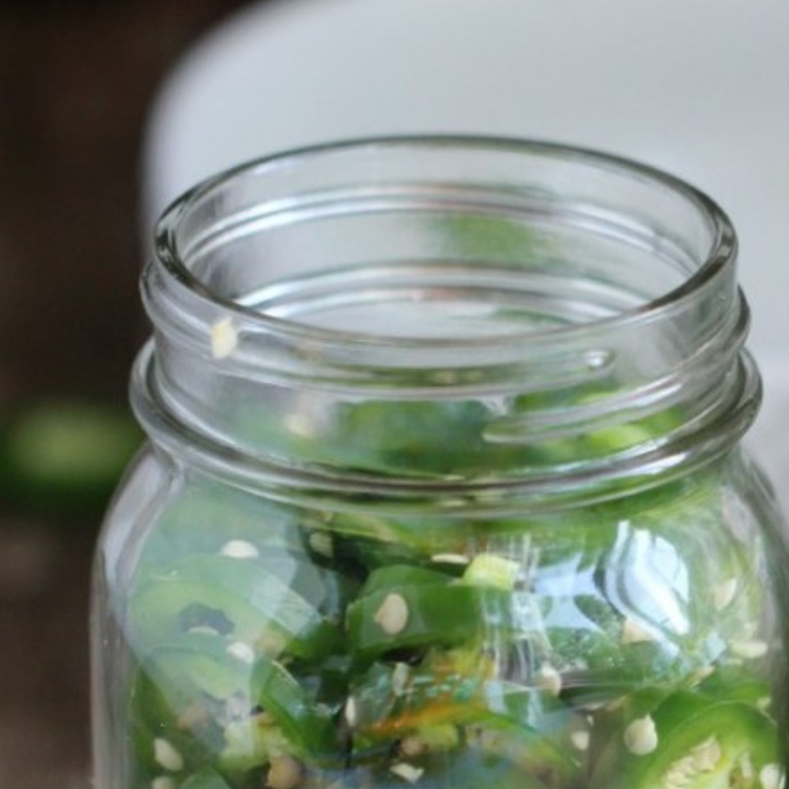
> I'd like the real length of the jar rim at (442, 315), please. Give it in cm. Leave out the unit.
6.9
